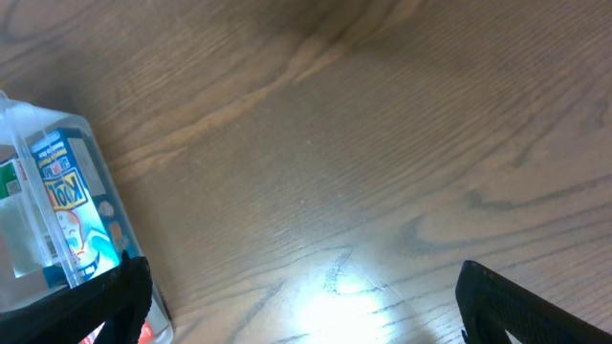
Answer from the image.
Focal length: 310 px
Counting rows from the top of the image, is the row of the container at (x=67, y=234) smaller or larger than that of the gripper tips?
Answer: smaller
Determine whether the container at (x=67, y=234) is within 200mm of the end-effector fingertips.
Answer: nope
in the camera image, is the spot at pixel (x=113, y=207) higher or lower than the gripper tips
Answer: higher
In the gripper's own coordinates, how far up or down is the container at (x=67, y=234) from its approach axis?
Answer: 134mm down
